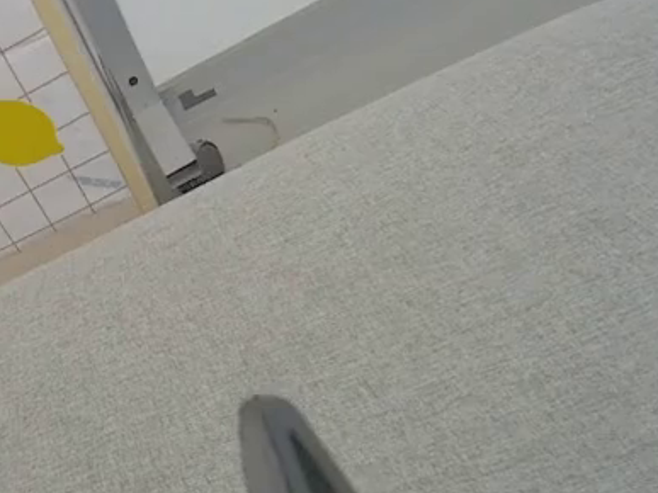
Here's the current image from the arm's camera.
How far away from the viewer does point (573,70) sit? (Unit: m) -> Approximately 0.400 meters.
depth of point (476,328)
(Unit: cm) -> About 29.9 centimeters.
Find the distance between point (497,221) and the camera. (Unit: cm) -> The camera is 33.6 centimeters from point (497,221).
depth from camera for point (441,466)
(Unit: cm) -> 26.3 centimeters from the camera.
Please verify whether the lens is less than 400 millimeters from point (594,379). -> Yes
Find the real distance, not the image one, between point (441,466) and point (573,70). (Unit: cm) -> They're about 20.2 centimeters apart.
